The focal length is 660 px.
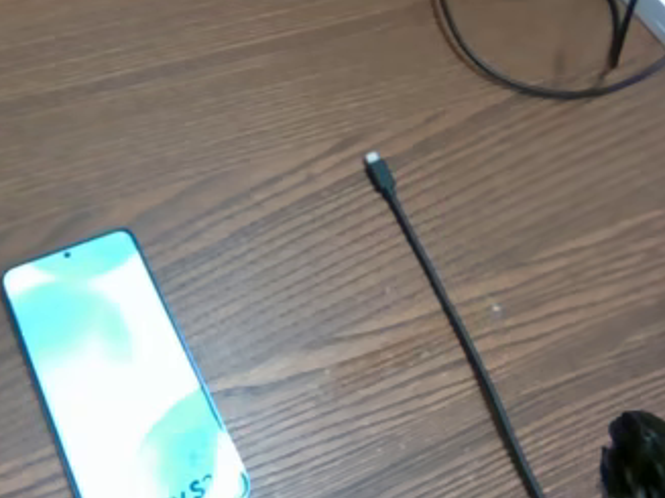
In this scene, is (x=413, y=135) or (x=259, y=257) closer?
(x=259, y=257)

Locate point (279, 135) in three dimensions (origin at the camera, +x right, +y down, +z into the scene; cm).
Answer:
(-3.6, -7.5, 43.1)

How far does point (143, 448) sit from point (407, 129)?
0.894 feet

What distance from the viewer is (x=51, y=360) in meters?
0.320

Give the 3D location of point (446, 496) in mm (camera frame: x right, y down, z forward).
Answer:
(57, 127, 354)

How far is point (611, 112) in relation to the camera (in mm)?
521

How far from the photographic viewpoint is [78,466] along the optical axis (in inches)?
11.92

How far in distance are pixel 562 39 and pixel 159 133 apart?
0.339 metres

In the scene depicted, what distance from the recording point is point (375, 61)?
0.484m

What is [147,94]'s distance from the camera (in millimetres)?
420

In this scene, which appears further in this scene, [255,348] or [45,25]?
[45,25]

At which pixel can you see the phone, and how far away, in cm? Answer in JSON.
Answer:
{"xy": [125, 395], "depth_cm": 32.2}

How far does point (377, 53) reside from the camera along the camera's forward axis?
489mm

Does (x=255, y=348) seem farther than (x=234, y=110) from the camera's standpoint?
No

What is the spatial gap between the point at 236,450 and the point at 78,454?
7.8 cm

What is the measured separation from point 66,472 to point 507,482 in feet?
0.742

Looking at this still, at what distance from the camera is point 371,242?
16.22 inches

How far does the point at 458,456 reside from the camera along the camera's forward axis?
0.366 m
